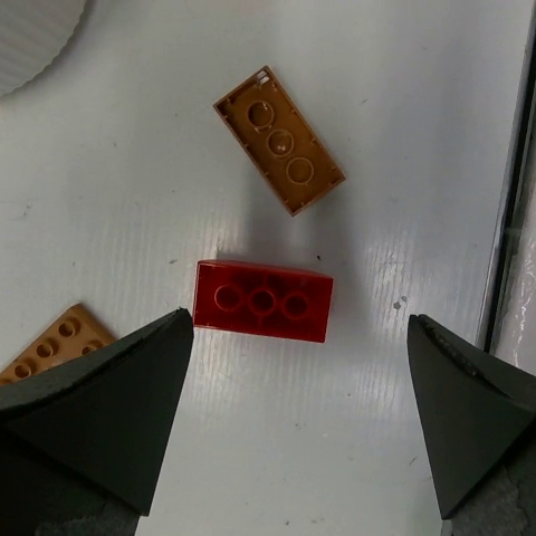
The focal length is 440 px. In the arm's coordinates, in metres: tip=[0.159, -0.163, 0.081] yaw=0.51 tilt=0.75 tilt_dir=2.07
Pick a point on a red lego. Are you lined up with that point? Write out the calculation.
Red lego: pixel (241, 296)
Going straight down, the gripper lands at: (303, 291)
Gap right in the image ≈ -0.029 m
Gap up in the image ≈ -0.002 m
Image right, in the arm's axes = (cos(yaw), sin(yaw)) = (cos(0.51), sin(0.51)) = (0.873, 0.488)
Image up, in the arm's axes = (-sin(yaw), cos(yaw)) = (-0.488, 0.873)
Move = gap right × image right + gap up × image up = -0.029 × (0.873, 0.488) + (-0.002) × (-0.488, 0.873) = (-0.024, -0.016) m
New position = tip + move = (0.159, -0.163) + (-0.024, -0.016) = (0.135, -0.179) m
Length of the move = √((-0.024)² + (-0.016)²) = 0.029 m
Lined up (within 0.02 m)? 0.029 ≥ 0.02, so no
